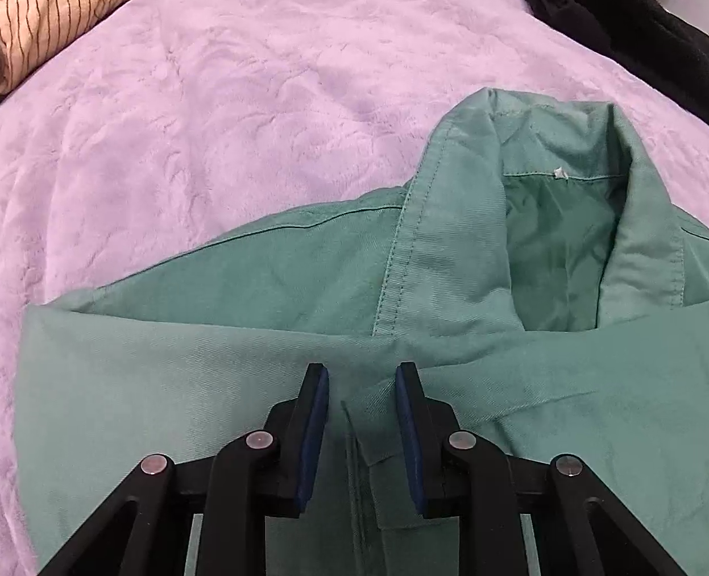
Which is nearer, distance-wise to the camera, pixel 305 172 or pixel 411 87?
pixel 305 172

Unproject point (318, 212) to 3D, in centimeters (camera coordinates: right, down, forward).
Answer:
(-1.4, -3.0, 13.7)

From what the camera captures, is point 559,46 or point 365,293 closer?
point 365,293

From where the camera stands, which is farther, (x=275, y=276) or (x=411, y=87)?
(x=411, y=87)

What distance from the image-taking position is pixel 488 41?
0.200 meters

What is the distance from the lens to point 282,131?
158mm

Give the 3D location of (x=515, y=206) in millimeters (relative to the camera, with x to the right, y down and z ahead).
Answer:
(69, -34, 136)

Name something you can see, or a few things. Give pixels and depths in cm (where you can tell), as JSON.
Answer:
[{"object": "rolled striped beige garment", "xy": [52, 15]}, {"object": "lilac plush bed cover", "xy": [245, 94], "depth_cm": 16.3}, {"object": "black garment", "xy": [643, 37]}, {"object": "green jacket", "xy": [558, 407], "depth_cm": 11.0}]

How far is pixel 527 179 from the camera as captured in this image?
5.51 inches

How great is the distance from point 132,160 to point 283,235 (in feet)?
0.380

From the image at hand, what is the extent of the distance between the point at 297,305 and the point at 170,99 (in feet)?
0.558

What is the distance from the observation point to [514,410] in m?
0.111

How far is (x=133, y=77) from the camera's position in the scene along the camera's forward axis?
0.198 meters

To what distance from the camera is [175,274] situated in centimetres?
12.7

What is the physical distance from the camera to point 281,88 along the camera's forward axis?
6.74 inches

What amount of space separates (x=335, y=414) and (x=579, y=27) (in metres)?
0.368

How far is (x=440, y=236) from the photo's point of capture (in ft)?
0.421

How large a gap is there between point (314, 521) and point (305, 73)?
228 mm
